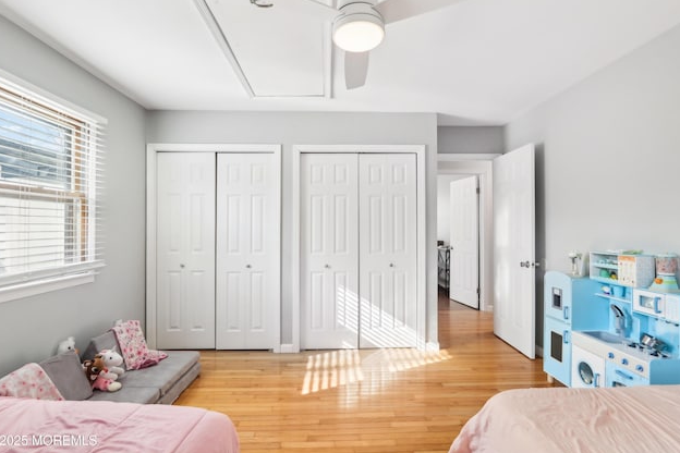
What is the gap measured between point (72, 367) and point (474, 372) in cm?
306

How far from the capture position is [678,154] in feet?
7.09

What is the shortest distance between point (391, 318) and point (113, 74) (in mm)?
3331

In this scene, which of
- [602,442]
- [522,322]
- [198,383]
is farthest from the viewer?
[522,322]

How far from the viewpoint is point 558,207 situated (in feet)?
10.7

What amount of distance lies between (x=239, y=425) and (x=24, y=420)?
1176mm

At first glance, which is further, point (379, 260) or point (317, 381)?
point (379, 260)

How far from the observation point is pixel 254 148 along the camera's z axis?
3.60 meters

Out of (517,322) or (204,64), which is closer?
(204,64)

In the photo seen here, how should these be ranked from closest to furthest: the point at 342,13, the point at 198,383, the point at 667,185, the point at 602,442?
1. the point at 602,442
2. the point at 342,13
3. the point at 667,185
4. the point at 198,383

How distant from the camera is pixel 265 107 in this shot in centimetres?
349

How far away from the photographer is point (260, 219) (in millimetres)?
3619

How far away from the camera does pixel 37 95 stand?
2.19 m

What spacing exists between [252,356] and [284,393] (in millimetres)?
903

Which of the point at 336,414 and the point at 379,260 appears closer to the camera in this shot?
the point at 336,414

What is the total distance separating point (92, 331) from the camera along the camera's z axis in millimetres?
2729

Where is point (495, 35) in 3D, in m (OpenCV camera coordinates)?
(0.98, -1.20, 2.22)

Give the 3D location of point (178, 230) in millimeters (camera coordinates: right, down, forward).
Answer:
(-1678, 42, 3584)

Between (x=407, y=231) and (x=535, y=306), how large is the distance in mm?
1510

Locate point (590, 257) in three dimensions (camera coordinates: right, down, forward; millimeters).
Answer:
(1939, 243, 2719)

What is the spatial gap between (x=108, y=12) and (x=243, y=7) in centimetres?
79

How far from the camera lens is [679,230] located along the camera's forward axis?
2.14m

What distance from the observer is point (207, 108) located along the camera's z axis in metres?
3.55
